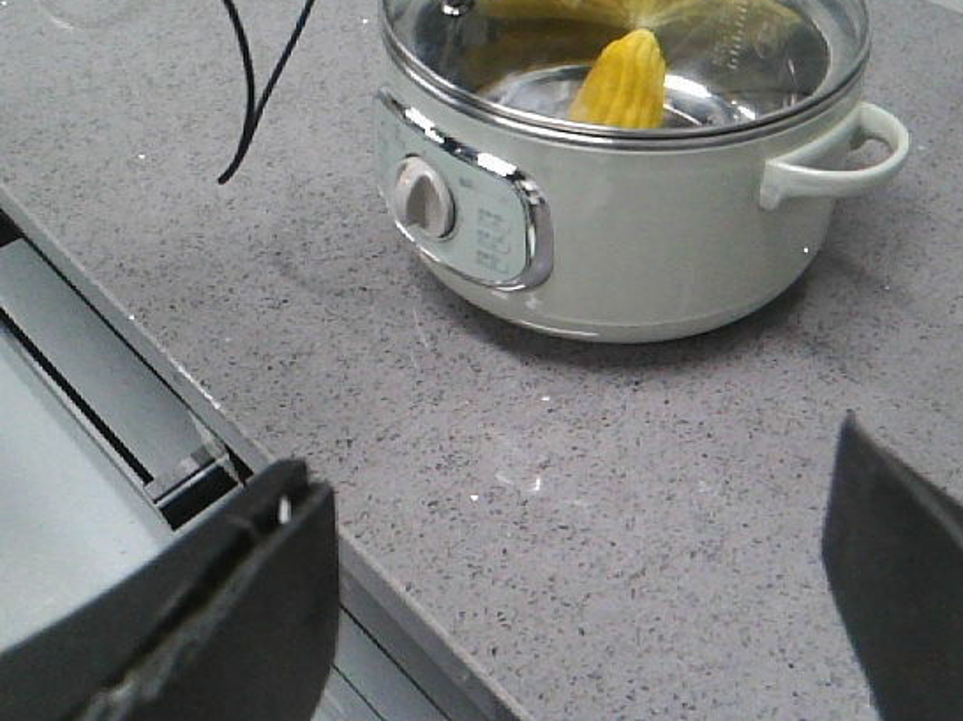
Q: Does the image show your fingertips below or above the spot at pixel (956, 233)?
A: below
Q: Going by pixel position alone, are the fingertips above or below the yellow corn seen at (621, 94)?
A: below
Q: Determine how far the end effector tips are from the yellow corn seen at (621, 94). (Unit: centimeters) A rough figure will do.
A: 36 centimeters
